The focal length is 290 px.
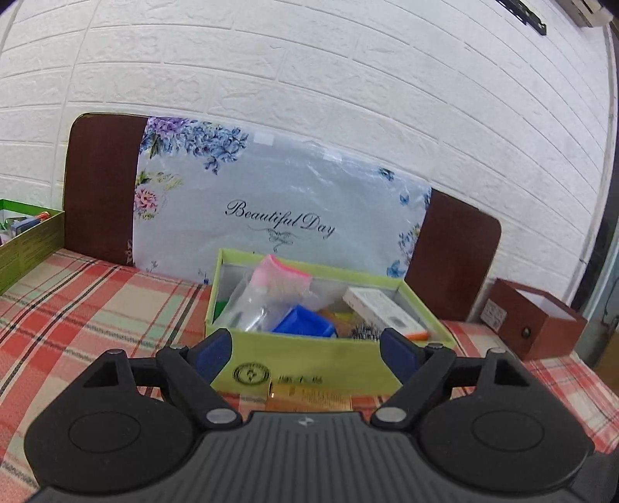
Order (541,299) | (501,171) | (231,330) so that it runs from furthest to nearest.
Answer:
(541,299), (501,171), (231,330)

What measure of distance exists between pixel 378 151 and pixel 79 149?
507mm

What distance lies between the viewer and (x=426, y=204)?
452 mm

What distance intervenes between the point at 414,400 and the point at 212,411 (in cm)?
5.0

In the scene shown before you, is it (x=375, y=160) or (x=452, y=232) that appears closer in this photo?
(x=375, y=160)

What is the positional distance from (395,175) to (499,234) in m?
0.277

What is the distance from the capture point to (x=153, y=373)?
3.34 inches

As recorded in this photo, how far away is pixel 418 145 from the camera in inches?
17.10

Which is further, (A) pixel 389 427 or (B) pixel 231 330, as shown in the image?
(B) pixel 231 330

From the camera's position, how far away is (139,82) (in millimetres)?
338

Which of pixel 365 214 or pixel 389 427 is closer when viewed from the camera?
pixel 389 427

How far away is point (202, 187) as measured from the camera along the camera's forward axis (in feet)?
1.295

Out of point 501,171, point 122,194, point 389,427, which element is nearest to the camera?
point 389,427

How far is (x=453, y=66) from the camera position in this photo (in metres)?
0.381

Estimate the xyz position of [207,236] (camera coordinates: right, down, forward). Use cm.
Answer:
(-15.2, -3.9, 42.5)

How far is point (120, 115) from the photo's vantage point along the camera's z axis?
1.123 ft

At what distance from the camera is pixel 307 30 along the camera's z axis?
34.3cm

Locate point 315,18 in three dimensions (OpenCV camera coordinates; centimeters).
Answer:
(1.5, -38.6, 33.5)

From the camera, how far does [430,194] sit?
1.468ft

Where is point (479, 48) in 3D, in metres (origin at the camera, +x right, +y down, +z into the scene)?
(0.338, -0.415, 0.365)

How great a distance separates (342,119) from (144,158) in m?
0.308

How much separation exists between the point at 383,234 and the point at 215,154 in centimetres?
29.2

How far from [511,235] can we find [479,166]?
190 mm
